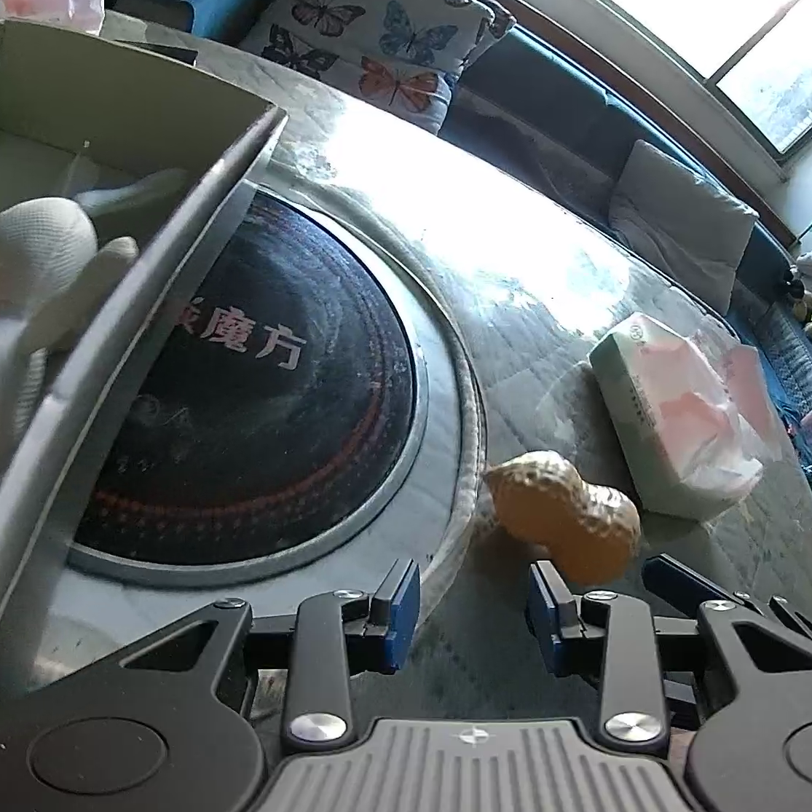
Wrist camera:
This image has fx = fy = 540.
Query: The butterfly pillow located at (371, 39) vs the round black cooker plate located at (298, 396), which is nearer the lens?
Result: The closer one is the round black cooker plate.
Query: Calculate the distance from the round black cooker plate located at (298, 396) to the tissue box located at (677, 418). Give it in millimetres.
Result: My estimate is 204 millimetres.
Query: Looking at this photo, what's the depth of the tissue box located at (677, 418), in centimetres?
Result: 29 centimetres or so.
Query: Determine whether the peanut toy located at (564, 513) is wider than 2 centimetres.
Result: yes
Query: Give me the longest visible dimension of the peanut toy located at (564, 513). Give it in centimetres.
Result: Roughly 7 centimetres.
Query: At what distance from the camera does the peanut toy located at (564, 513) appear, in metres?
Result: 0.21 metres or so.
